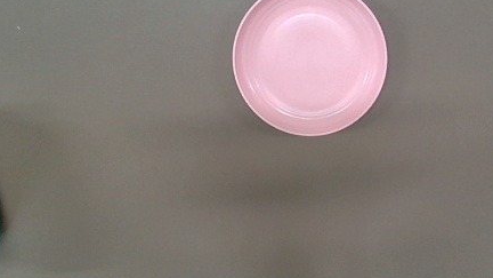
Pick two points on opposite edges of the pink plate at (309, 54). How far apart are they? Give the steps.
Real span ≈ 19.7 cm
Opposite edges: (233, 58), (386, 58)
Apparent span = 386 − 233 = 153 px
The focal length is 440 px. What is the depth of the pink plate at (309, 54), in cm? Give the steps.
Distance = focal length × real span / apparent span = 440 × 19.7 / 153 = 56.7 cm
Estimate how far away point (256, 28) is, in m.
0.570
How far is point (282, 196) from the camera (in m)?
0.649
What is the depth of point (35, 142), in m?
0.620
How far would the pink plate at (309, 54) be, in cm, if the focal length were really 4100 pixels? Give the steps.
Distance = focal length × real span / apparent span = 4100 × 19.7 / 153 = 527.9 cm
